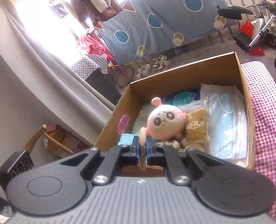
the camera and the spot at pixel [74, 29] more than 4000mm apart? no
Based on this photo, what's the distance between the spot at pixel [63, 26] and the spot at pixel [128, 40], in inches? 52.3in
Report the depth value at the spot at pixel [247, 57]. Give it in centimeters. 94.1cm
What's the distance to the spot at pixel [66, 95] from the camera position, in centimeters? 119.0cm
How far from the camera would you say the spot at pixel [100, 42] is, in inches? 85.3in
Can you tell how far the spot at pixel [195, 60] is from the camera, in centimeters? 145.6cm
